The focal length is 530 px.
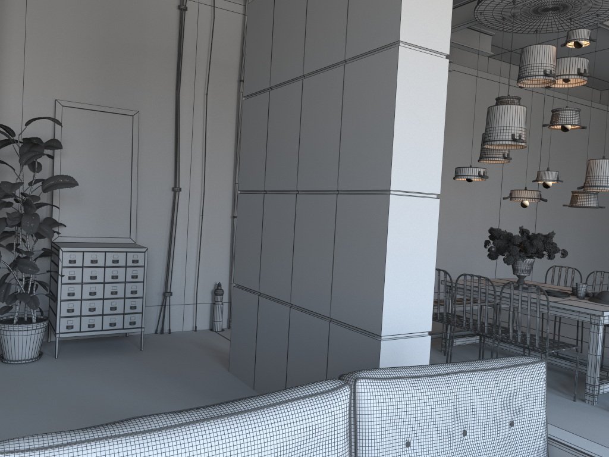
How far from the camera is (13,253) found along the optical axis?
468 centimetres

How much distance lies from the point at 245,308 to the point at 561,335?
4.79m

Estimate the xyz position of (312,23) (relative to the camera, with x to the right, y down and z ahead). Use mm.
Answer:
(56, -1428, 3675)

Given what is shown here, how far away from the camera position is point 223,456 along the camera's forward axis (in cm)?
139

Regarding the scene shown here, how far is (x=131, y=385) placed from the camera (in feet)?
13.9

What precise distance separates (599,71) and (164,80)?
8.04m

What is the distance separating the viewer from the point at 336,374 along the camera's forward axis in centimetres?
331

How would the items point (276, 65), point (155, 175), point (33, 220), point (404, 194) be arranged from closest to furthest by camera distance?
point (404, 194)
point (276, 65)
point (33, 220)
point (155, 175)

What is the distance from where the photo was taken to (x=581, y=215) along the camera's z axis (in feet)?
33.3

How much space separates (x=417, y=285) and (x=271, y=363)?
4.91 ft

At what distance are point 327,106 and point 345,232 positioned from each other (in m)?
0.87

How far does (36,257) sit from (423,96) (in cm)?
419

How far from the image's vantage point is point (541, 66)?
4.85 m

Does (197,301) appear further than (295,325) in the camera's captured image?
Yes

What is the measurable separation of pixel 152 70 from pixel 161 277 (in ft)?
7.51

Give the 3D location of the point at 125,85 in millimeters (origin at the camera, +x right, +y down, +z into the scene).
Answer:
(-1913, -1519, 5626)

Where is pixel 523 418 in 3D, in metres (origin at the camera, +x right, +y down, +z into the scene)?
(0.87, 0.75, 2.10)

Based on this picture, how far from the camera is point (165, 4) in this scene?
5.80 metres

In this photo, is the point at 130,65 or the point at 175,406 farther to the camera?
the point at 130,65

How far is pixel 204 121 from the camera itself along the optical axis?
6.11 metres

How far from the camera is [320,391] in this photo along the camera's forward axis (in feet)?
5.32

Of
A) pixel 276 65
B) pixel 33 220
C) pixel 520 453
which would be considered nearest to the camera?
pixel 520 453

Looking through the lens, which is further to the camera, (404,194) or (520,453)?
(404,194)
